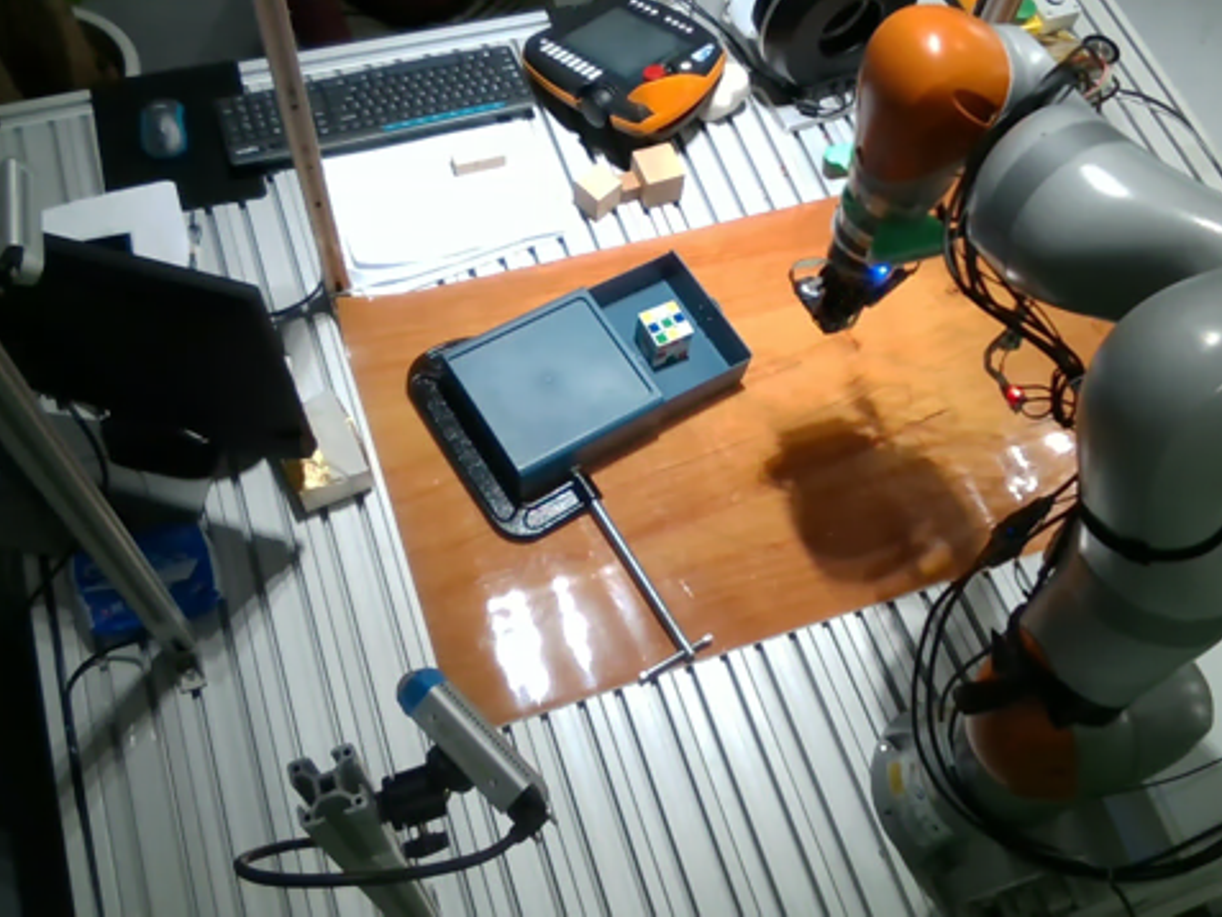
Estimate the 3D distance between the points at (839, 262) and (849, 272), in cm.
1.6
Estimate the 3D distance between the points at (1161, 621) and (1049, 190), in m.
0.32
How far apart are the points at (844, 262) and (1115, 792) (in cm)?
56.9
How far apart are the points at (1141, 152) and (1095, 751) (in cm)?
46.5
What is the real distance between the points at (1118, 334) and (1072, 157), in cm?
16.7
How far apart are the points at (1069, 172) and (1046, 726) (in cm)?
43.0
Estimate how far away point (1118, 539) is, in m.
0.82
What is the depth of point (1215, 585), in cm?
81.2
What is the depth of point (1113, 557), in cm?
83.9
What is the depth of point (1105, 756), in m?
0.94
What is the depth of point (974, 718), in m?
0.98
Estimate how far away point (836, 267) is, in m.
1.22
